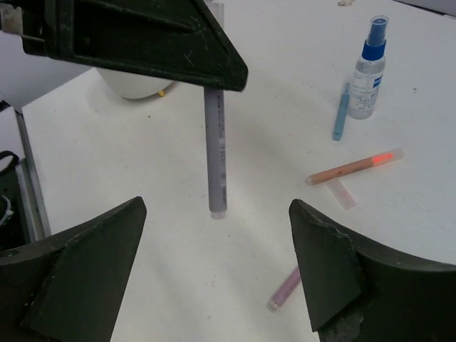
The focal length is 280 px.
Q1. Is the blue-capped bottle positioned to the left or right of the gripper in this frame?
A1. right

Q2. What is the separation between the fingertips and the grey pen at (214, 99)?
A2. 5.6 cm

Q3. How far is the blue-capped bottle from where the picture was taken?
A3. 32.3 cm

